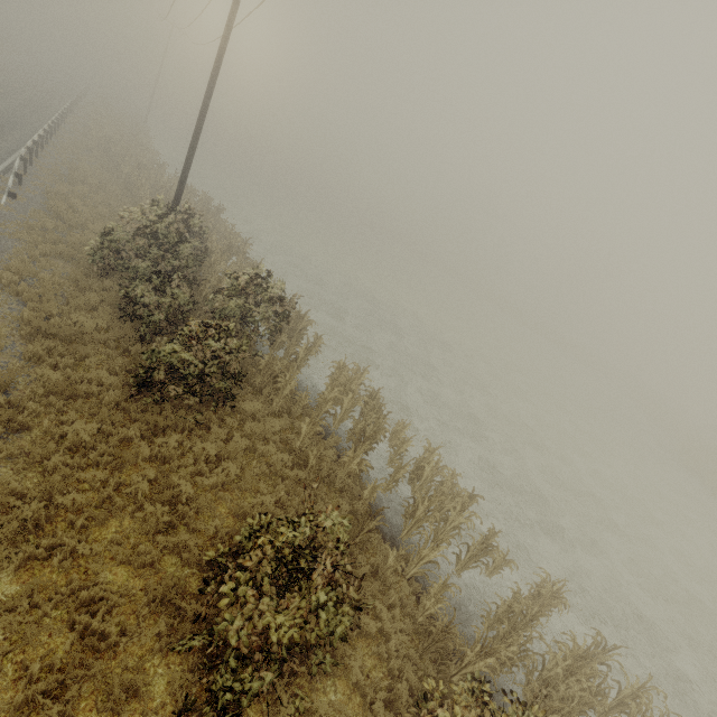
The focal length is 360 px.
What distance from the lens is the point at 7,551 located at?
18.7ft

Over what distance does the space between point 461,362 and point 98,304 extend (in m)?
23.0

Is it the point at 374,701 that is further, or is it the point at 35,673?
the point at 374,701

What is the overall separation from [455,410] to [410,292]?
2546cm

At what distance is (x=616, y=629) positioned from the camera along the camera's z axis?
11586 mm

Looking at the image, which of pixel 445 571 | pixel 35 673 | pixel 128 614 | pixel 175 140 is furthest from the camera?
pixel 175 140

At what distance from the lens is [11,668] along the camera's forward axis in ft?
16.5

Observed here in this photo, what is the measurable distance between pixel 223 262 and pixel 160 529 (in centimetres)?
1350

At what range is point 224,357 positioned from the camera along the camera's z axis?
941 centimetres

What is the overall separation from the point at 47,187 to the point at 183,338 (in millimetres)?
16025

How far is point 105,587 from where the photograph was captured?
6055 millimetres

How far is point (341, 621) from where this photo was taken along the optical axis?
5.41 m

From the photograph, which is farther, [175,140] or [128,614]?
[175,140]

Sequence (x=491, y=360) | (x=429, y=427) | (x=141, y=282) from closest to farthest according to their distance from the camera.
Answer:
1. (x=141, y=282)
2. (x=429, y=427)
3. (x=491, y=360)

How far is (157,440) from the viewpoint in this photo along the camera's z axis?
340 inches

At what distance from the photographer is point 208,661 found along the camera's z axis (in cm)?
606

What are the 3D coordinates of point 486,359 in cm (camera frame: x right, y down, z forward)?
(1161, 5, 3244)

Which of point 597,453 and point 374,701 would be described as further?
point 597,453

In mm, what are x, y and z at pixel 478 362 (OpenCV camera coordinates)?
(10157, 331, 30234)

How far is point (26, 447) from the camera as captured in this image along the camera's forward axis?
751cm
